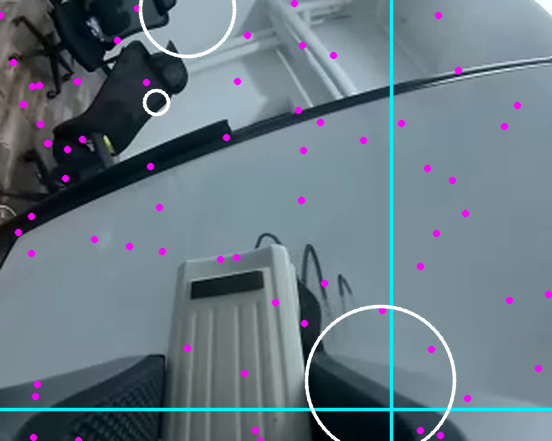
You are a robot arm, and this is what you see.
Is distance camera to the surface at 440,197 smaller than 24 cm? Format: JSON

{"answer": true}

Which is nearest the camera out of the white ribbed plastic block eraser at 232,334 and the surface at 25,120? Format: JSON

{"answer": "white ribbed plastic block eraser at 232,334"}

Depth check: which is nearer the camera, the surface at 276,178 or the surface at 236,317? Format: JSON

{"answer": "surface at 236,317"}

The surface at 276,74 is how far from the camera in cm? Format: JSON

{"answer_cm": 242.6}

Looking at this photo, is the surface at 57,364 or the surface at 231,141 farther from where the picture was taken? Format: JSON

{"answer": "surface at 231,141"}

